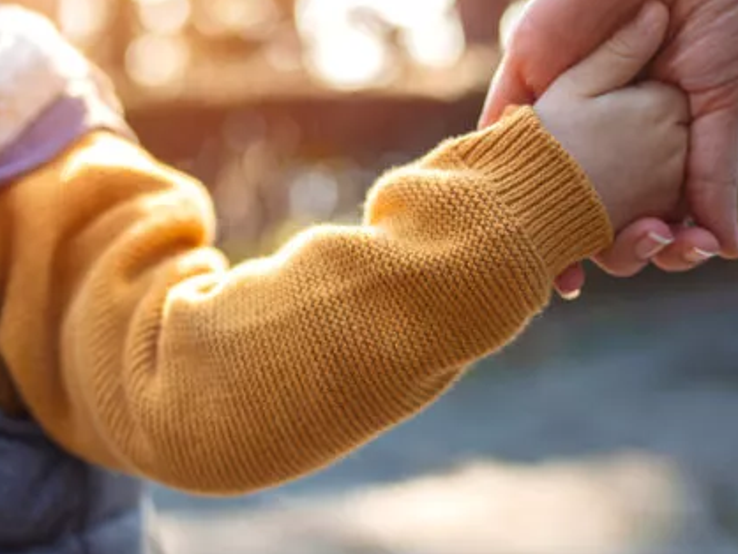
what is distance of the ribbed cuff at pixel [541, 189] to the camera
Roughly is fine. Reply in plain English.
That's 634 mm.
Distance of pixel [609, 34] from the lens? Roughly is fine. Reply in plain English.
It's about 681 mm away.
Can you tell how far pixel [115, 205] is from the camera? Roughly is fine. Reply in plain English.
About 743 mm from the camera.
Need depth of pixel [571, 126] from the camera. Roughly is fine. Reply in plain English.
It's 655 mm away.
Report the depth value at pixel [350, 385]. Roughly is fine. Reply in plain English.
It's 644 mm away.
